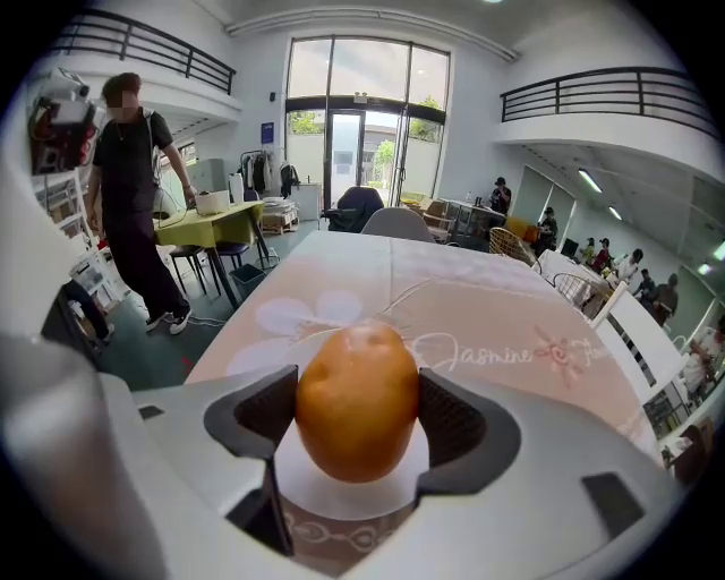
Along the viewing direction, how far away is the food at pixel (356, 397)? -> 6.4cm
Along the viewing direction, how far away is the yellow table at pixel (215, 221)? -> 73.8cm
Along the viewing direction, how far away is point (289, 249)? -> 222.5cm
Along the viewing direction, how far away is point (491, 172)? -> 295.8cm
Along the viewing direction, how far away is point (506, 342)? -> 18.0cm
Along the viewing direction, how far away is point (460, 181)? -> 316.3cm
